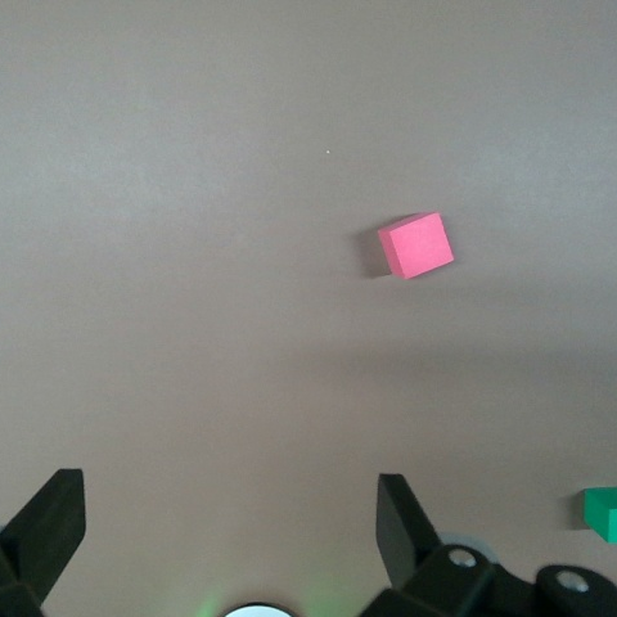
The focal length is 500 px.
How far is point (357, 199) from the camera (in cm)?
61.4
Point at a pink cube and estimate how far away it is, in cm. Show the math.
Location: (417, 244)
Edge pixels: (407, 217), (425, 272)
Size in pixels = √((425 - 407)² + (272 - 217)²) = 58 px
True size ≈ 6.6 cm
Distance = focal length × true size / size in pixels = 500 × 6.6 / 58 = 56.9 cm
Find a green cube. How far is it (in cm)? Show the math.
Location: (616, 514)
Edge pixels: (616, 487), (616, 543)
Size in pixels = 543 - 487 = 56 px
True size ≈ 7.1 cm
Distance = focal length × true size / size in pixels = 500 × 7.1 / 56 = 63.4 cm
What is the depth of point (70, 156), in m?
0.61
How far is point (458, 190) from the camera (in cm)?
61.1
